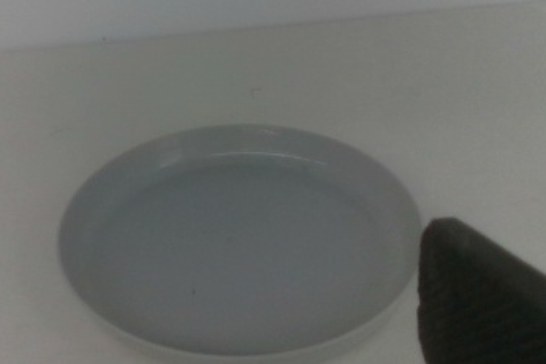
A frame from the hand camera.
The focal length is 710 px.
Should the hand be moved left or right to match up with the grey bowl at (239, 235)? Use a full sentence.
With the gripper as reference, the grey bowl at (239, 235) sits to the right.
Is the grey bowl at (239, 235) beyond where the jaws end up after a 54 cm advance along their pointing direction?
No
